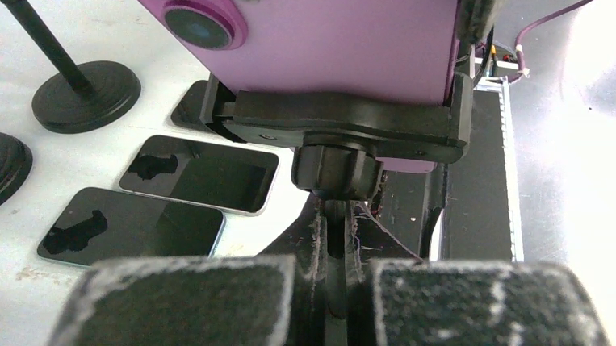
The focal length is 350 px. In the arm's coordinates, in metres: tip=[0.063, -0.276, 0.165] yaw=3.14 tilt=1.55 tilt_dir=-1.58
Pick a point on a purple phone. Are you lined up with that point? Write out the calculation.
Purple phone: at (293, 25)
Going straight down, the gripper lands at: (340, 300)
Gap right in the image ≈ -0.009 m
Gap up in the image ≈ -0.011 m (measured parallel to the ground, though from here the point appears above the landing spot)
Image right, in the arm's axes = (cos(yaw), sin(yaw)) = (cos(3.14), sin(3.14)) = (-1.000, 0.002)
Image up, in the arm's axes = (-sin(yaw), cos(yaw)) = (-0.002, -1.000)
Move = gap right × image right + gap up × image up = -0.009 × (-1.000, 0.002) + (-0.011) × (-0.002, -1.000) = (0.009, 0.011) m
Goal = tip + move = (0.063, -0.276) + (0.009, 0.011) = (0.072, -0.265) m
Length of the move = √(0.009² + 0.011²) = 0.014 m
Lined up (within 0.02 m)? 0.014 < 0.02, so yes
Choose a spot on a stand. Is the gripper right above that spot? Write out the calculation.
Stand: at (86, 96)
Going straight down, the gripper lands at: (340, 300)
Gap right in the image ≈ -0.293 m
Gap up in the image ≈ 0.223 m
Image right, in the arm's axes = (cos(yaw), sin(yaw)) = (cos(3.14), sin(3.14)) = (-1.000, 0.002)
Image up, in the arm's axes = (-sin(yaw), cos(yaw)) = (-0.002, -1.000)
Move = gap right × image right + gap up × image up = -0.293 × (-1.000, 0.002) + 0.223 × (-0.002, -1.000) = (0.293, -0.224) m
Goal = tip + move = (0.063, -0.276) + (0.293, -0.224) = (0.356, -0.500) m
Length of the move = √(0.293² + (-0.224)²) = 0.369 m
Lined up (within 0.02 m)? 0.369 ≥ 0.02, so no
